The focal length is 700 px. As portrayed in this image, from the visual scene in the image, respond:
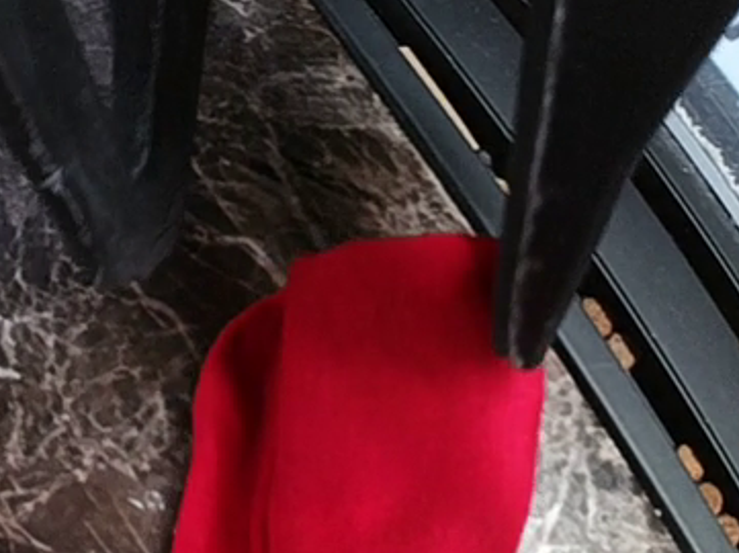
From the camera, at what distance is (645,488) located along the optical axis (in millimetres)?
121

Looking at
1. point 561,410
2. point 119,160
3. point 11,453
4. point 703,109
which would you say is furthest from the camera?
point 703,109

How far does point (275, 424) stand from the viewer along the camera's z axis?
102mm

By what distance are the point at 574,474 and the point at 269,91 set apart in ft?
0.307

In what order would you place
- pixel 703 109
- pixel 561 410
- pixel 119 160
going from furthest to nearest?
pixel 703 109, pixel 561 410, pixel 119 160

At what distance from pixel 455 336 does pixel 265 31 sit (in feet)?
0.286

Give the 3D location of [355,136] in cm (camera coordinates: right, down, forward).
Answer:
(-0.3, -2.8, 13.6)

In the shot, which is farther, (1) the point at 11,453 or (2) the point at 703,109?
(2) the point at 703,109

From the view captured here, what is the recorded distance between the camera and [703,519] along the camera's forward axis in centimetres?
12.1

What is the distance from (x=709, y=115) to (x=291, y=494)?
13.1 cm

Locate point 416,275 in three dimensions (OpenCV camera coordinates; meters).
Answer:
(0.006, 0.000, 0.089)

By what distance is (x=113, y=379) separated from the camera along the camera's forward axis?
111mm

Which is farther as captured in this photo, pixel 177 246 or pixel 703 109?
pixel 703 109

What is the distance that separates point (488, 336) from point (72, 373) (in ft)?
0.226

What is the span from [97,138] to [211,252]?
1.83 inches

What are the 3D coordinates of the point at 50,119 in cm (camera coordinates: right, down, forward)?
(-3.5, -1.7, 7.0)

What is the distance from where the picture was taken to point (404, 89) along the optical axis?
14.3 centimetres

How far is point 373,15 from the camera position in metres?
0.158

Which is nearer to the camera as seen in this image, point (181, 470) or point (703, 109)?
point (181, 470)

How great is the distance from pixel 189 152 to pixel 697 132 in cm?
11.6

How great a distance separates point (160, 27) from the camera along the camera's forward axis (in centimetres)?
8.6

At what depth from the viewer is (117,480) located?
4.14 inches

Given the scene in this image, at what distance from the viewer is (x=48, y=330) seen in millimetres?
111
